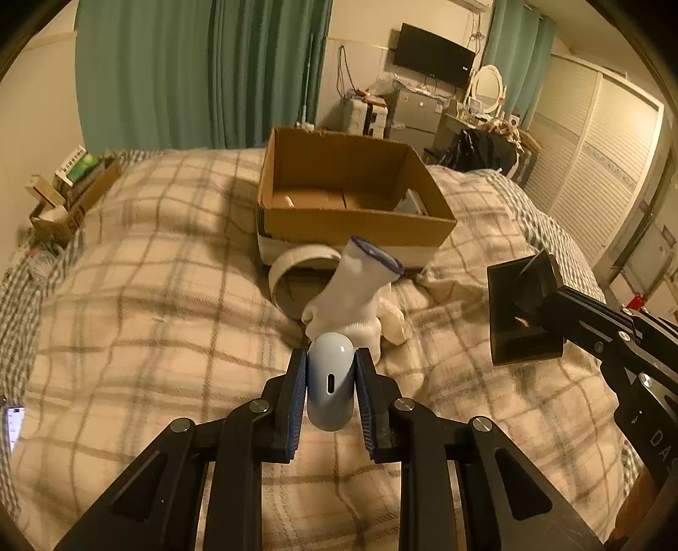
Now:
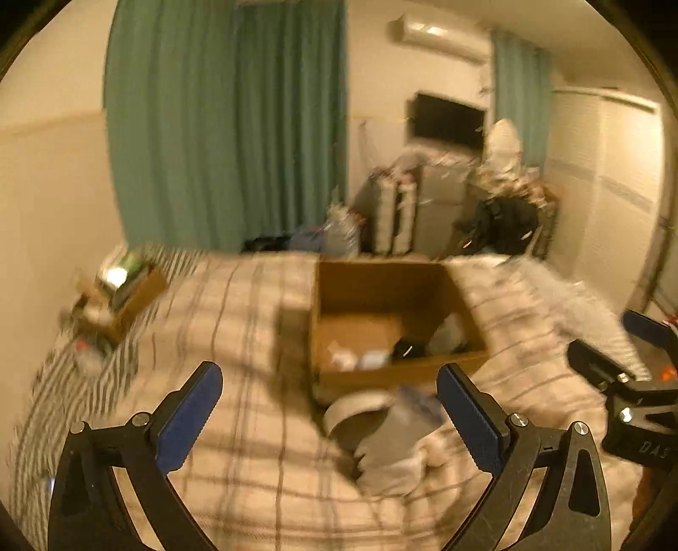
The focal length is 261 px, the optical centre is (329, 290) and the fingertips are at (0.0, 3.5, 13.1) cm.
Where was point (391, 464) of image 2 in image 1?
[342, 328]
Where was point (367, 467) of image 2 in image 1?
[315, 334]
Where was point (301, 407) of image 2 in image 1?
[245, 268]
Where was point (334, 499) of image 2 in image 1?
[277, 370]
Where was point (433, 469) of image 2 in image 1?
[392, 348]
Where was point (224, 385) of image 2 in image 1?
[164, 244]
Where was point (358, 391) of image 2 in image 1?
[307, 244]
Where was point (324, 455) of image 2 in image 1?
[267, 320]
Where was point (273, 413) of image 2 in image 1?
[214, 269]
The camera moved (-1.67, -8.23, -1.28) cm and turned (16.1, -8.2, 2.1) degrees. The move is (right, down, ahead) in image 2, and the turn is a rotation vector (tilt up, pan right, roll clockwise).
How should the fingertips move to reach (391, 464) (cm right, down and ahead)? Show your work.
Same point in image 1: (342, 328)
Lens distortion: too large to triangulate
Estimated depth ≈ 21.3 cm
Right of the camera ≈ 6.3 cm
Down from the camera ≈ 17.4 cm
From the fingertips = (right, down, depth) - fingertips = (6.3, 17.4, 21.3) - (0.0, 3.5, 13.1) = (6.3, 13.9, 8.2) cm
If I closed now, would that point be between the fingertips? no
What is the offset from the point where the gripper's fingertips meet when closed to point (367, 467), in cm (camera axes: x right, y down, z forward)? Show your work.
Same point in image 1: (315, 334)
Lens distortion: too large to triangulate
Estimated depth ≈ 22.3 cm
Right of the camera ≈ 4.0 cm
Down from the camera ≈ 18.4 cm
From the fingertips = (right, down, depth) - fingertips = (4.0, 18.4, 22.3) - (0.0, 3.5, 13.1) = (4.0, 14.9, 9.2) cm
If I closed now, would that point be between the fingertips? no
